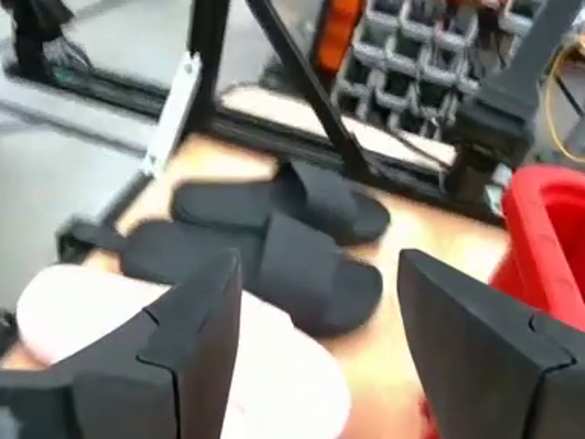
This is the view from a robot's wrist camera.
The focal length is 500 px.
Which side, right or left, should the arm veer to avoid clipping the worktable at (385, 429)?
left
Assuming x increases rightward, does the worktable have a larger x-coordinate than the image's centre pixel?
yes
